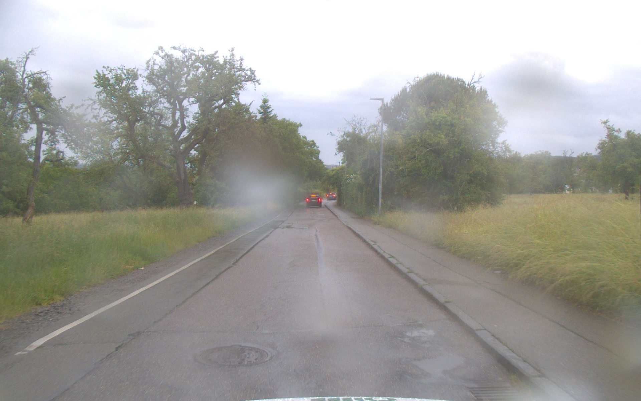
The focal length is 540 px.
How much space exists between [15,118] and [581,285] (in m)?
21.9

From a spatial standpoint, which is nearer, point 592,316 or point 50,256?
point 592,316

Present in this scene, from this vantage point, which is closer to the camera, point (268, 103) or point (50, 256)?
point (50, 256)

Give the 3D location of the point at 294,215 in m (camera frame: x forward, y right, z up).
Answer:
(44.31, -2.59, -1.38)

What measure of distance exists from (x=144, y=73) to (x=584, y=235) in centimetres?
2679

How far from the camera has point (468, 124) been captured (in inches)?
997

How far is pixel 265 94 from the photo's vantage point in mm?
60985

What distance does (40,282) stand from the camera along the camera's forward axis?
8431mm

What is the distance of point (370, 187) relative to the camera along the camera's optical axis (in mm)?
36604

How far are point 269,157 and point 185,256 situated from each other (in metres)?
37.0

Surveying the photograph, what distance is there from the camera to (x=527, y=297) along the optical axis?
7.70 meters

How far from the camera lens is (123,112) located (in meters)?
31.0

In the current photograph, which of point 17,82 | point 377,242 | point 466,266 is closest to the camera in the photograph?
point 466,266

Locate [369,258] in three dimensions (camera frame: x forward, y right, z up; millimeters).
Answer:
(14014, 1144, -1512)

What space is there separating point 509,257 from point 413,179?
62.7 feet

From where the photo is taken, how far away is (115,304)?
7.96 m

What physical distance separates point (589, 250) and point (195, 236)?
46.9 ft

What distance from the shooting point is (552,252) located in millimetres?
8177

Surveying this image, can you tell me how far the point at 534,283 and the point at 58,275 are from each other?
7985 mm

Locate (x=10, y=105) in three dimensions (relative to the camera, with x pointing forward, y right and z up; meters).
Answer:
(20.71, -12.10, 3.37)

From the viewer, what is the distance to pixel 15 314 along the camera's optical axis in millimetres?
7186

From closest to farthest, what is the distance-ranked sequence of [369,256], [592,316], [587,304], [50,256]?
[592,316] → [587,304] → [50,256] → [369,256]

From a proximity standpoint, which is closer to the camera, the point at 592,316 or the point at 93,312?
the point at 592,316
